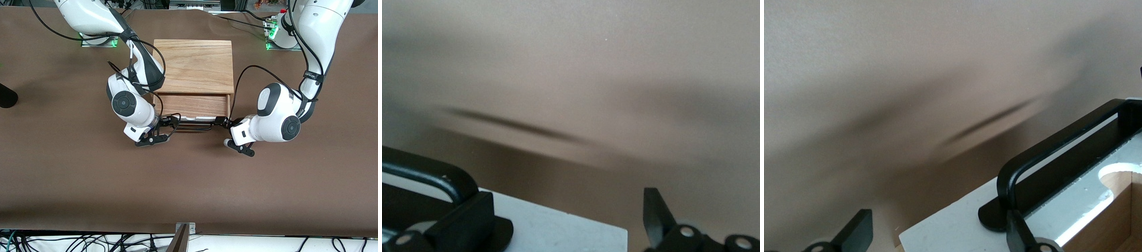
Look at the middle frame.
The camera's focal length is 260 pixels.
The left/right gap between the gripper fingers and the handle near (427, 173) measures 7.2 centimeters to the left.
